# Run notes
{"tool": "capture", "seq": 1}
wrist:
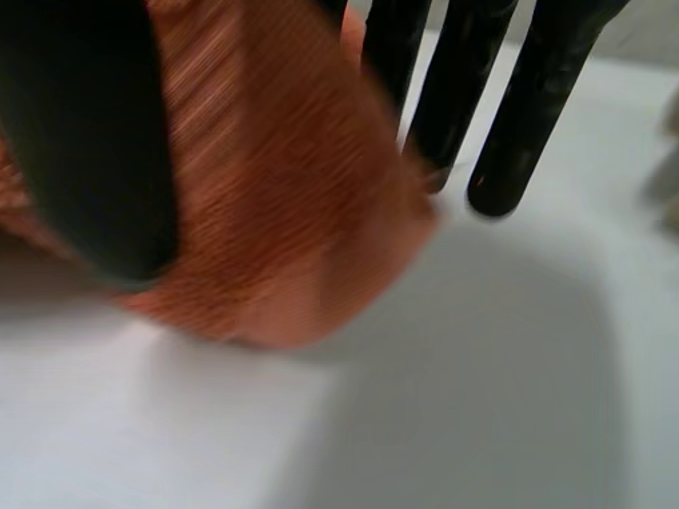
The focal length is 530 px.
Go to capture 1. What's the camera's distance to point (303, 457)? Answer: Approx. 10.7cm.
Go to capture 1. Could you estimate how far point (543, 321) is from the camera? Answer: Approx. 14.9cm.
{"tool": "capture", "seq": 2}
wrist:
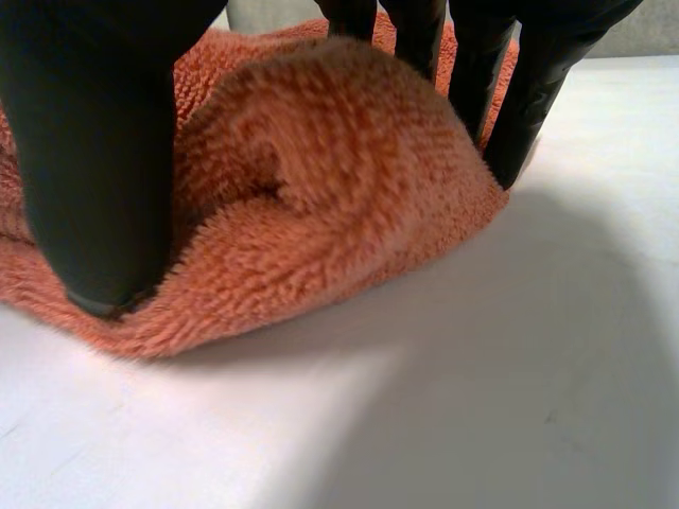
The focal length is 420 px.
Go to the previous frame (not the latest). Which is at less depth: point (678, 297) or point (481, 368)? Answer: Point (481, 368).
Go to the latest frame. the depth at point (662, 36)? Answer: Approx. 48.9cm.
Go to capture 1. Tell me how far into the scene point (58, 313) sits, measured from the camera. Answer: Approx. 13.3cm.
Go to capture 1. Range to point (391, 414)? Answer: Approx. 11.8cm.
